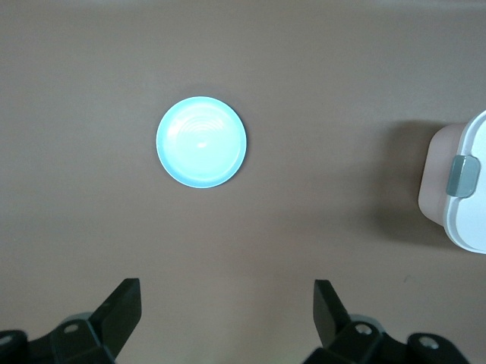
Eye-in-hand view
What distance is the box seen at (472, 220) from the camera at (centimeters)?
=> It's 46.8 cm away.
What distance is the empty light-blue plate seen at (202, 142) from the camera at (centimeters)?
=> It's 60.5 cm away.
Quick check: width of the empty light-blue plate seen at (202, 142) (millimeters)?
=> I'd estimate 186 mm.
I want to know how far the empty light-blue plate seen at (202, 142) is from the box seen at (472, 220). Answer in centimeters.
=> About 49.4 cm.
